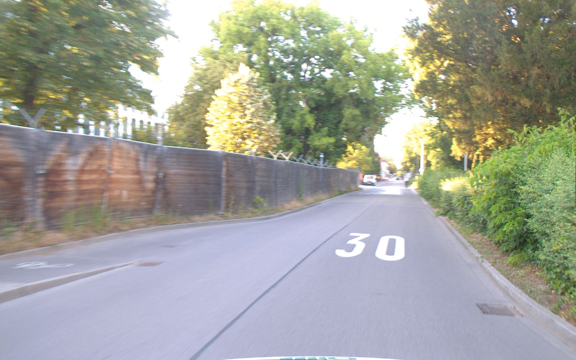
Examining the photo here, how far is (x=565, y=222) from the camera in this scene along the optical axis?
5721 millimetres

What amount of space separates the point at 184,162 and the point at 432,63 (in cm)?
1003

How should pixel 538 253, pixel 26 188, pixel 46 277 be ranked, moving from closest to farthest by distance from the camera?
pixel 46 277 < pixel 538 253 < pixel 26 188

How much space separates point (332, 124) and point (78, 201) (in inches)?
1239

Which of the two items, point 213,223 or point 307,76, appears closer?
point 213,223

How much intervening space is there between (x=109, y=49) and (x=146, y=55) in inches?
77.2

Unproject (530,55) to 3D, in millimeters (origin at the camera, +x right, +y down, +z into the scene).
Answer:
(7589, -3689, 15431)

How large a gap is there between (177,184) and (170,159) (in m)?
0.82

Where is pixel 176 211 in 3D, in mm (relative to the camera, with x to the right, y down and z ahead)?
(-3676, 1027, 15339)

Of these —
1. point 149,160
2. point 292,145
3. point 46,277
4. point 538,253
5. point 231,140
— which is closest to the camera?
point 46,277

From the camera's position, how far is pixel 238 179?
1779cm

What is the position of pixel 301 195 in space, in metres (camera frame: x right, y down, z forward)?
(0.45, 0.91, 25.31)

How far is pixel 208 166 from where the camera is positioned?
16.3 metres

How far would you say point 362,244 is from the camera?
1116cm

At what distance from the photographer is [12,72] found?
10440 mm

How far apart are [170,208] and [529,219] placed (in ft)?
33.4

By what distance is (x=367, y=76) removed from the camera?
4065 cm

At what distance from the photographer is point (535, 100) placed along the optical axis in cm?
1488

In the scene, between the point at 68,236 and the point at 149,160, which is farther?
the point at 149,160

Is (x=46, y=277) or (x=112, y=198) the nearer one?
(x=46, y=277)

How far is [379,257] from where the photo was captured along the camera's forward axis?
9.50 m

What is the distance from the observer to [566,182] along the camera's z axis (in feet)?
19.4

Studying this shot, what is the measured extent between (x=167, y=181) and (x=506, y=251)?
9.88 metres
